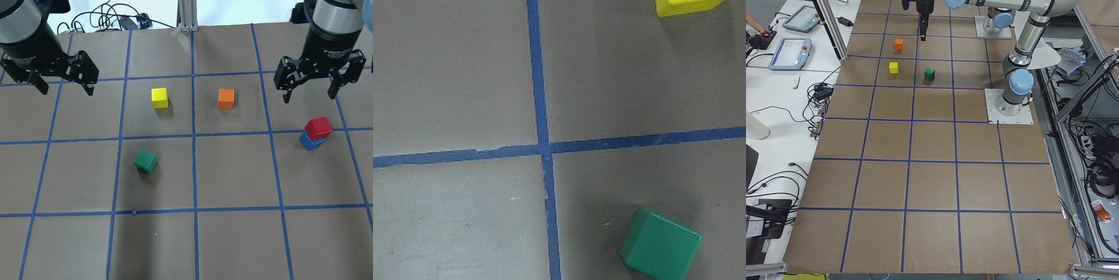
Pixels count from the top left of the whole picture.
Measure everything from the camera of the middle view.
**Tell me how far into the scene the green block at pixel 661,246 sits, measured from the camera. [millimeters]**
446

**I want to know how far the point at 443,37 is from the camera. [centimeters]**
49.1

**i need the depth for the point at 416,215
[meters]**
0.491

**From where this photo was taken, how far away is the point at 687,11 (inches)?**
18.9

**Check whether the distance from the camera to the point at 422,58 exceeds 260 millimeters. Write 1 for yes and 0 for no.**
1

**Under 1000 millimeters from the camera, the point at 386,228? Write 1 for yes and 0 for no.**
1

